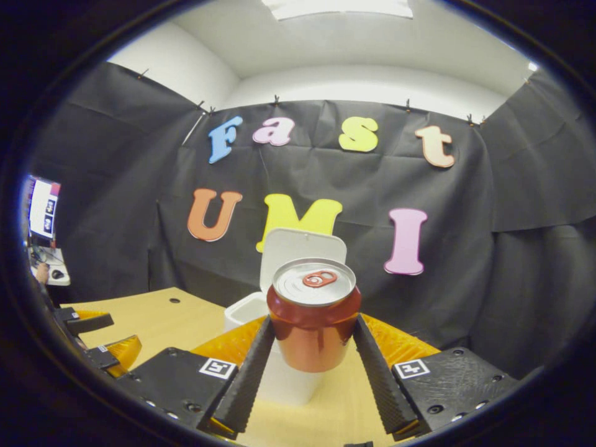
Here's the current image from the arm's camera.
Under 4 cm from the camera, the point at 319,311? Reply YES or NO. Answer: NO
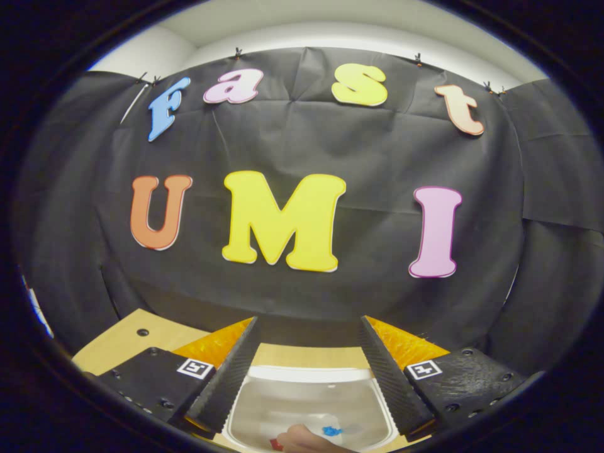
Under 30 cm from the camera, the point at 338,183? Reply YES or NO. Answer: NO
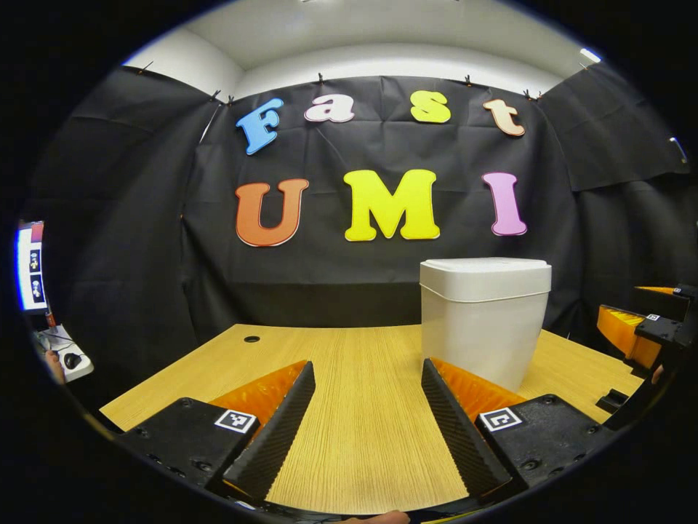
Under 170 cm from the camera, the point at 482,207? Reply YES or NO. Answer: YES
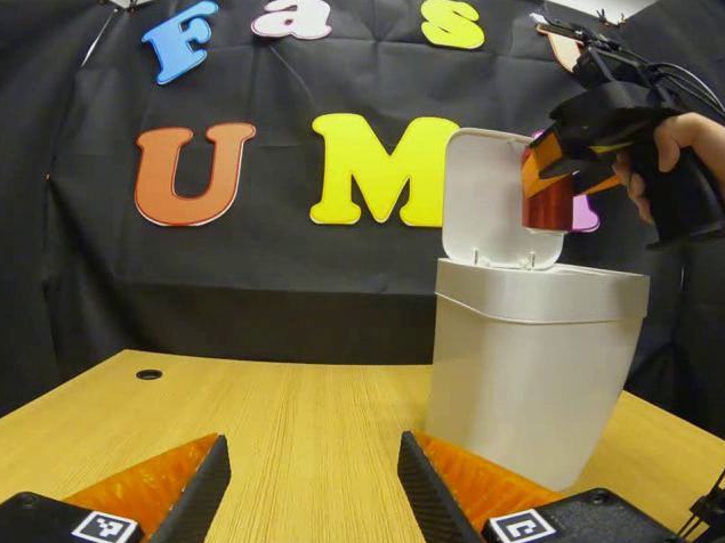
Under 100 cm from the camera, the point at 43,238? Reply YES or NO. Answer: YES
